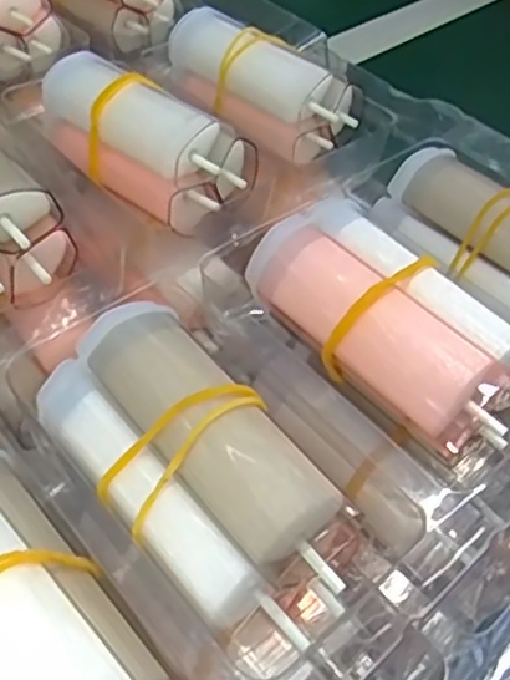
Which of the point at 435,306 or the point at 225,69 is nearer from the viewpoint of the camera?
the point at 435,306

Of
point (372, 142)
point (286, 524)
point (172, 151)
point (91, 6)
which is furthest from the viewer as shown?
point (91, 6)

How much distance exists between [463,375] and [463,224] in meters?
0.06

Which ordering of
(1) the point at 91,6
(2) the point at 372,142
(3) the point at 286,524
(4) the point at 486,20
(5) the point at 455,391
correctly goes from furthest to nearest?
(4) the point at 486,20
(1) the point at 91,6
(2) the point at 372,142
(5) the point at 455,391
(3) the point at 286,524

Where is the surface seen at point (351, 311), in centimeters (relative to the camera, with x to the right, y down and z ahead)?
(2.1, -0.6, 16.3)

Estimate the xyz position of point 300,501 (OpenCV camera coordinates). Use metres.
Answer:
(0.008, 0.028, 0.129)

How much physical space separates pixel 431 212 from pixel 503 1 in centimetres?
54.5

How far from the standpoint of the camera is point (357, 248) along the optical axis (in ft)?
0.57

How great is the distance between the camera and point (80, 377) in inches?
5.97

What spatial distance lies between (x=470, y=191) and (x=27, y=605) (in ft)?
0.49

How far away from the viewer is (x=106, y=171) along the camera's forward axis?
0.21m

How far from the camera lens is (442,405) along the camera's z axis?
15.5 cm

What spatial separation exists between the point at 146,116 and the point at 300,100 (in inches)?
2.04

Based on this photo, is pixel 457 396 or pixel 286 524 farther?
pixel 457 396

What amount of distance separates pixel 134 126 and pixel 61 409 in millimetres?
90

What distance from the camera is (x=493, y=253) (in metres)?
0.19

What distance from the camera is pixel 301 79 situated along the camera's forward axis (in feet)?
0.74

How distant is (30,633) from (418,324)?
3.77 inches

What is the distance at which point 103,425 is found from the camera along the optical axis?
0.15 metres

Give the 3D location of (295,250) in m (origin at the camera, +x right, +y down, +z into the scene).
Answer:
(0.009, -0.021, 0.170)

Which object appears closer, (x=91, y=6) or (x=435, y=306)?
(x=435, y=306)

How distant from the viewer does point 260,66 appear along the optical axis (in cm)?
23.0

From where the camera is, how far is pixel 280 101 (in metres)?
0.23
